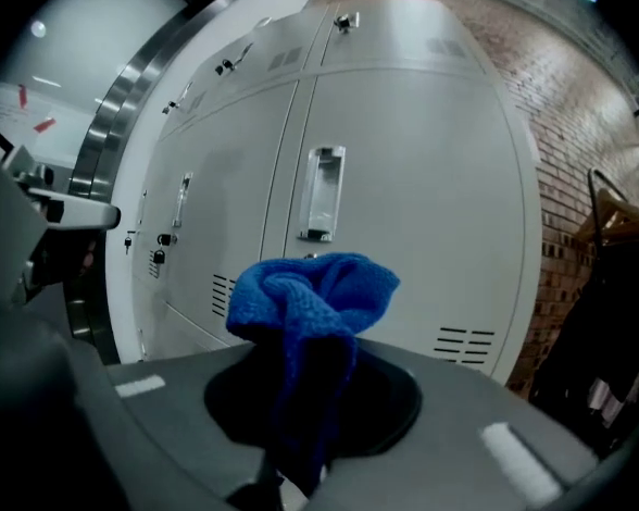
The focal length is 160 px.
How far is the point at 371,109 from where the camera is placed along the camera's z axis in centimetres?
14.9

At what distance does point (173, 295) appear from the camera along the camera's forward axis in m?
0.263

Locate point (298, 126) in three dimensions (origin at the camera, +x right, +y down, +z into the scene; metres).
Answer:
(-0.027, -0.166, 0.177)

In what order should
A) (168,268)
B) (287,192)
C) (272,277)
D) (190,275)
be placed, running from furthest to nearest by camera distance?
1. (168,268)
2. (190,275)
3. (287,192)
4. (272,277)

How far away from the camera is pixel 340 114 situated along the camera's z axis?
0.525 feet

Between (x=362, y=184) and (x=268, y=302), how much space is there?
14.1 cm

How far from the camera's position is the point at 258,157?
0.196 metres

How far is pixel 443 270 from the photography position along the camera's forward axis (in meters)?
0.129

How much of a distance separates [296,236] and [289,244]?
0.011m

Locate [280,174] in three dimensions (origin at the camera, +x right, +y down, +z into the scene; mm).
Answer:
(-47, -98, 183)

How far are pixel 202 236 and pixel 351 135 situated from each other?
256 mm

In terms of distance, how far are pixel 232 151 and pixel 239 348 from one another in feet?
0.892

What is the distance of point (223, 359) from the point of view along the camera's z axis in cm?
6.3

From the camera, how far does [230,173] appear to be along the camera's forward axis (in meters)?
0.212

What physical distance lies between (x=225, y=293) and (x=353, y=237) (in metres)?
0.187

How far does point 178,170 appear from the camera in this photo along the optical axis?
0.273 meters

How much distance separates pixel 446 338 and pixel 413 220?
119mm

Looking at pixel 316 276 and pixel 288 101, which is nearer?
pixel 316 276

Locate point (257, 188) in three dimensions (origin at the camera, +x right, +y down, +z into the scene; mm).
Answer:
(-81, -86, 194)

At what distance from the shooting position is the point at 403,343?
13.9cm

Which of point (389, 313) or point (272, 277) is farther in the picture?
point (389, 313)

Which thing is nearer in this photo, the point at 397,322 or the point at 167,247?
the point at 397,322

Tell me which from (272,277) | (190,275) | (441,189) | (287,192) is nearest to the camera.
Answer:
(272,277)
